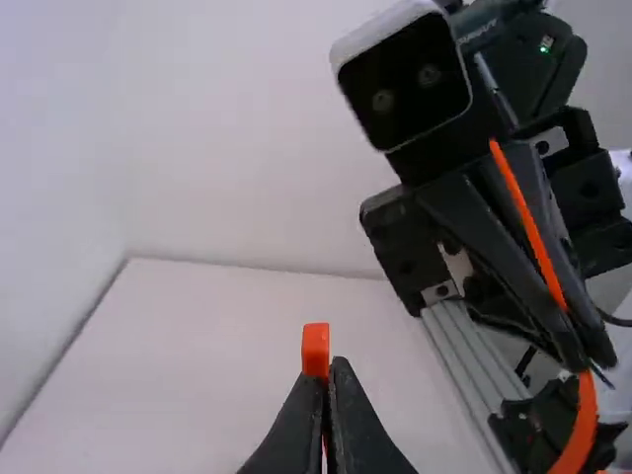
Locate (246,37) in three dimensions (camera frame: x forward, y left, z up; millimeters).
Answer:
(729, 149, 388)

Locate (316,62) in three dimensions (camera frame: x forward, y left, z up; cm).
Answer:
(76.3, 1.6, 35.4)

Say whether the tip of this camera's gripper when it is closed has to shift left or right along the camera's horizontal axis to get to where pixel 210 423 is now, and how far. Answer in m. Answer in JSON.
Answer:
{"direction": "left", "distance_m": 0.166}

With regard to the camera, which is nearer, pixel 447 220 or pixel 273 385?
pixel 447 220

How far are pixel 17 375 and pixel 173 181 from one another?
0.459m

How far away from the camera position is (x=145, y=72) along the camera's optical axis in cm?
73.9

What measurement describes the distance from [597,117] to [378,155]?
1.643ft

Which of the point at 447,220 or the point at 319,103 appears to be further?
the point at 319,103

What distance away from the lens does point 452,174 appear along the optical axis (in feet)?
0.481

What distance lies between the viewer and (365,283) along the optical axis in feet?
3.238

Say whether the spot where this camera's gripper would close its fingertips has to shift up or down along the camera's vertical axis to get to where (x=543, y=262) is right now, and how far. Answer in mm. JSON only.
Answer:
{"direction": "up", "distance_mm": 29}

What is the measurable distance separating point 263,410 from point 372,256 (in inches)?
19.60

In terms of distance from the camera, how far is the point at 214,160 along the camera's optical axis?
83.4 cm

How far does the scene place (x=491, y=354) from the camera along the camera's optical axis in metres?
0.753

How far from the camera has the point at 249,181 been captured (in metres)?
0.864

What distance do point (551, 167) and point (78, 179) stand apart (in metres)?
0.721

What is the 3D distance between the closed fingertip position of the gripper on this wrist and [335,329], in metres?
0.721

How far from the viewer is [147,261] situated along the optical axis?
91.3 centimetres

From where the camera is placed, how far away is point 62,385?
1.873 feet

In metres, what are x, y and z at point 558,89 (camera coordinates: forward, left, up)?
(0.222, -0.136, 0.088)

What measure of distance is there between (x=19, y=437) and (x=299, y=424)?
623 mm

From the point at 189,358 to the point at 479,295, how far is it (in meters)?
0.616

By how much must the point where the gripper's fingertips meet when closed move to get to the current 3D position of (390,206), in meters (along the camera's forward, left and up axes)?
(0.063, -0.026, 0.048)

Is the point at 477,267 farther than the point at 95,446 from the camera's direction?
No

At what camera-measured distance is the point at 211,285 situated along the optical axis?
867 mm

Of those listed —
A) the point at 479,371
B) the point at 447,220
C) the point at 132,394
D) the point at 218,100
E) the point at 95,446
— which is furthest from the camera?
the point at 218,100

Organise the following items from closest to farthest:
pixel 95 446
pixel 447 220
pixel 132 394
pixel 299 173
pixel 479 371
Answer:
pixel 447 220, pixel 95 446, pixel 132 394, pixel 479 371, pixel 299 173
